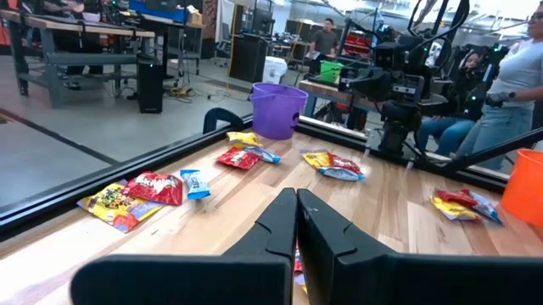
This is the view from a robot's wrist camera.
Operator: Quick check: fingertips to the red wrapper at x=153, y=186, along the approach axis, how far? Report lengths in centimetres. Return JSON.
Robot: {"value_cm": 25.8}
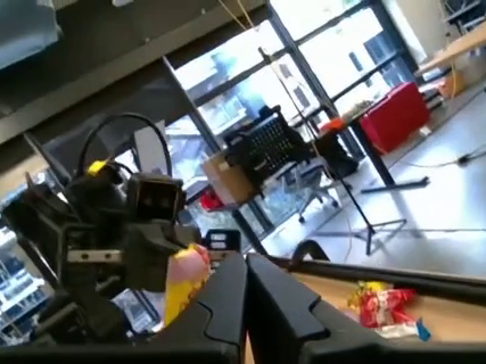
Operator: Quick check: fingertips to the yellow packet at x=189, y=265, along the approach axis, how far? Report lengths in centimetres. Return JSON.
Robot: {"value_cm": 13.5}
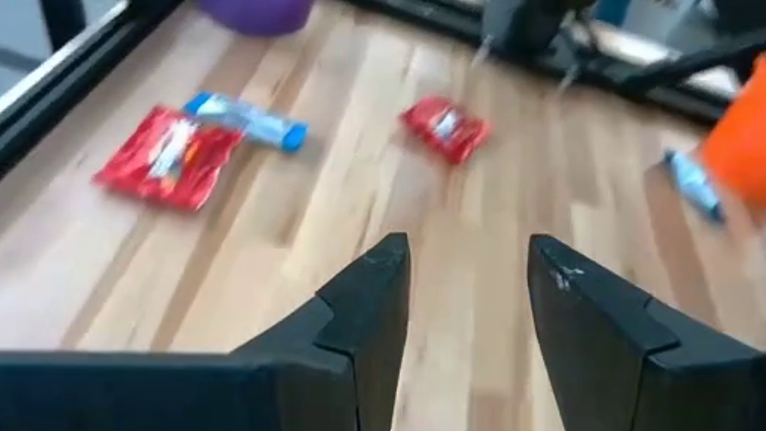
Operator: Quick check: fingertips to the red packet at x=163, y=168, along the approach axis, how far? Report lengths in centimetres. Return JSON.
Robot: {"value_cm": 21.9}
